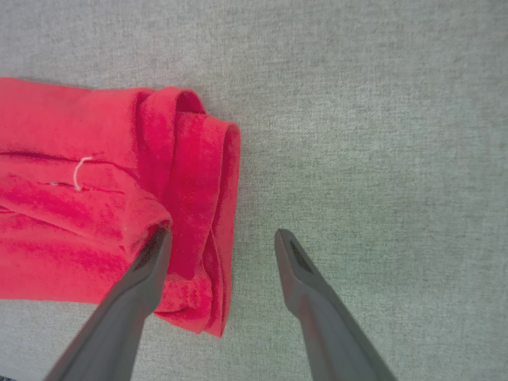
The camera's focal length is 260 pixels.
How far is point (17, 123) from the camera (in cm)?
12.5
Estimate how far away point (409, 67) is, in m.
0.113
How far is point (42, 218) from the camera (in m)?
0.131
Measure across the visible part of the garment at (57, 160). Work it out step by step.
True span ≈ 12.0 cm
Endpoints: (48, 299), (63, 86)
Span in the image = √((63 - 48)² + (299 - 86)²) = 214 px
